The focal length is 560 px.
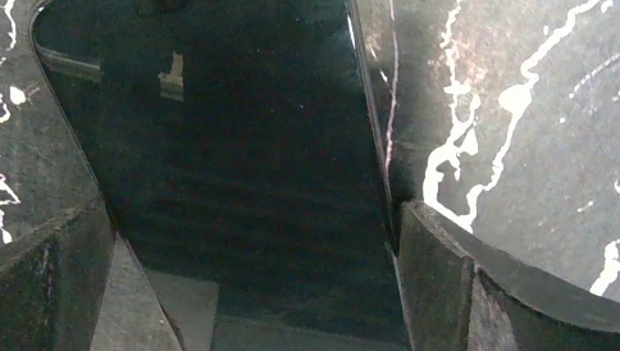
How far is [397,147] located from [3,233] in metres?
0.114

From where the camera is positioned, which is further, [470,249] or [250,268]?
[250,268]

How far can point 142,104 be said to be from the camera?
0.128 metres

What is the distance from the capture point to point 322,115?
13.1 cm

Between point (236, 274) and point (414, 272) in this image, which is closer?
point (414, 272)

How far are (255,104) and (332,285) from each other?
0.191 ft

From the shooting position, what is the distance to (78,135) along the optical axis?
13.1 centimetres

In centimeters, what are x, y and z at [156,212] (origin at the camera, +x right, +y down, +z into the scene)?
(-4.0, 0.9, 14.3)

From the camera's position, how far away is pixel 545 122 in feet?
0.460

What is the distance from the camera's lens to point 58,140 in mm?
140

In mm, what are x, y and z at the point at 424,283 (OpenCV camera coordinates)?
(25, 23, 123)

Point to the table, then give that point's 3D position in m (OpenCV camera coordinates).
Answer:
(560, 90), at (0.060, -0.021, 0.136)

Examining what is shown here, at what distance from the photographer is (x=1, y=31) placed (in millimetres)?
125

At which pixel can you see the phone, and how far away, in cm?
(233, 181), 13.9 cm

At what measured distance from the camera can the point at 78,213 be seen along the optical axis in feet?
0.415

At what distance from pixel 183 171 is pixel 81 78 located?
3.2 centimetres

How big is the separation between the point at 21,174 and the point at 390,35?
0.103 metres

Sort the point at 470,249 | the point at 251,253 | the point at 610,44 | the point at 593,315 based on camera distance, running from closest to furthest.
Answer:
the point at 593,315
the point at 470,249
the point at 610,44
the point at 251,253

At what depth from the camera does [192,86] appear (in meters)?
0.126
